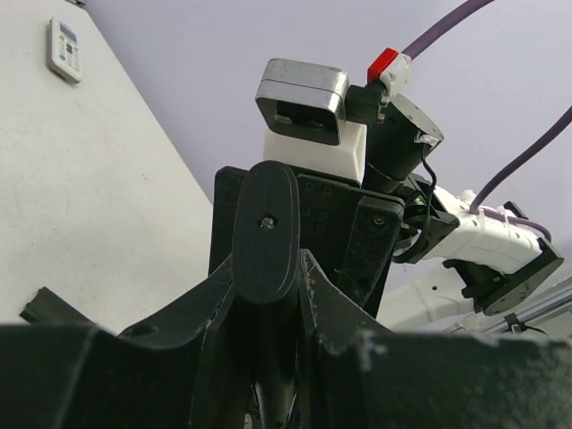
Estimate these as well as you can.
Roughly how much farther back than the spot at (x=50, y=19) is the spot at (x=249, y=122)?
A. 173 millimetres
B. 100 millimetres
A. 173 millimetres
Roughly how much farther back than the spot at (x=82, y=208) is the spot at (x=448, y=125)?
A. 149 millimetres
B. 307 millimetres
B. 307 millimetres
Roughly how much farther back than the spot at (x=375, y=164) is the spot at (x=197, y=215)?
A. 334 millimetres
B. 163 millimetres
C. 478 millimetres
D. 234 millimetres
C. 478 millimetres
What's the camera's distance to the spot at (x=529, y=103)?
A. 1139 millimetres
B. 761 millimetres
B. 761 millimetres
In three-dimensional space, how far apart are the spot at (x=375, y=164) and the spot at (x=249, y=122)?
A. 590 millimetres
B. 350 millimetres
A. 590 millimetres
If I drew a straight line from the spot at (x=197, y=215) to the spot at (x=50, y=19), how long would it be?
A. 199 millimetres
B. 285 millimetres
C. 584 millimetres
D. 408 millimetres
D. 408 millimetres
